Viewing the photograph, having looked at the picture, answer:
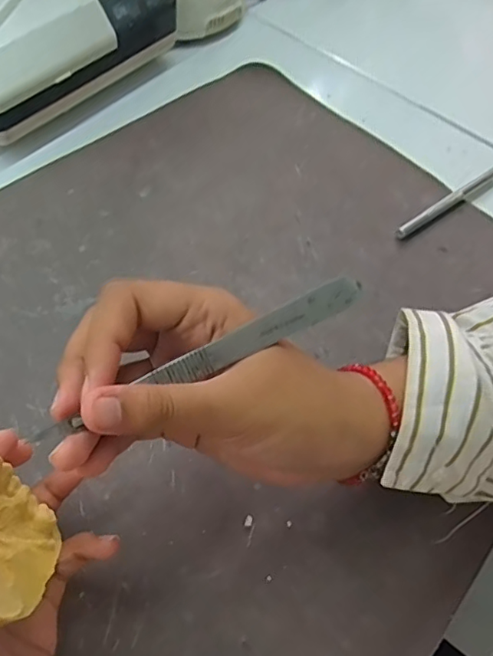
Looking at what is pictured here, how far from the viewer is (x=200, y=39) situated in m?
0.516

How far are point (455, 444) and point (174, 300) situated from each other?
0.128 m

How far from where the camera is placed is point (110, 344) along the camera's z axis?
18.5 cm

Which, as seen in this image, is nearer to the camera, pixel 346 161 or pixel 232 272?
pixel 232 272

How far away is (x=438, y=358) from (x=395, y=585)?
119mm

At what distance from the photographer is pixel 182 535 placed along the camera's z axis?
0.260m

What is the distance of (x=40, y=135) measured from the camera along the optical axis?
422 mm

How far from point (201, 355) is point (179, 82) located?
36.0cm

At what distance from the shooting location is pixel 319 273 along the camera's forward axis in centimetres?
37.9

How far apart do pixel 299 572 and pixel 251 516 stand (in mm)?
35

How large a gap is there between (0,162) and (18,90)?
0.053 metres

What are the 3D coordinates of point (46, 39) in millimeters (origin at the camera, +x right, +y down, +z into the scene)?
(-141, -196, 384)

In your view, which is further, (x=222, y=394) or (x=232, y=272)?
(x=232, y=272)

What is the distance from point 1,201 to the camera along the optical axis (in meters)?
0.372

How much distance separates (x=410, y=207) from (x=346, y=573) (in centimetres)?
27.6

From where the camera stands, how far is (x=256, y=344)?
0.680 ft

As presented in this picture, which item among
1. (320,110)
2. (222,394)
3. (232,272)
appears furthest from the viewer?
(320,110)

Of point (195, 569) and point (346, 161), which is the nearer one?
point (195, 569)

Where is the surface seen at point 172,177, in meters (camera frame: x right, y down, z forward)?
(-0.057, -0.108, 0.411)

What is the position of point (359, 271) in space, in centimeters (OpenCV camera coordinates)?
(7.3, -3.4, 38.5)

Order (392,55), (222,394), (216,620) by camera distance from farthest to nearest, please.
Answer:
(392,55) → (216,620) → (222,394)

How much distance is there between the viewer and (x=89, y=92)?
0.444 meters

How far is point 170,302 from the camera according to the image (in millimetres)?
201
